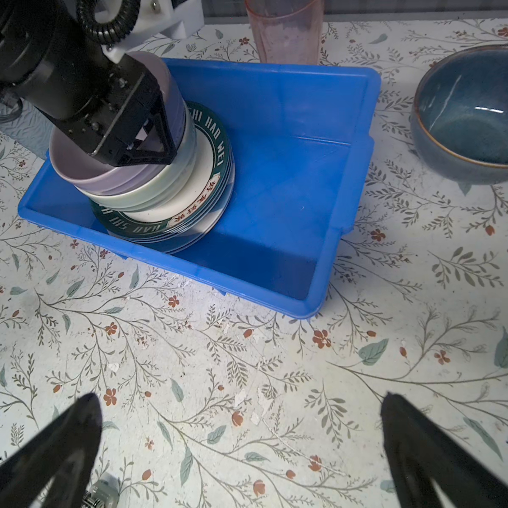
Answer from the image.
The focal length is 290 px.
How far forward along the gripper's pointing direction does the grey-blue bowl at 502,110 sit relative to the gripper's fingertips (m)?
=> 0.282 metres from the fingertips.
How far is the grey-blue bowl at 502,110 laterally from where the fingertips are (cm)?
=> Roughly 29.4 centimetres to the right.
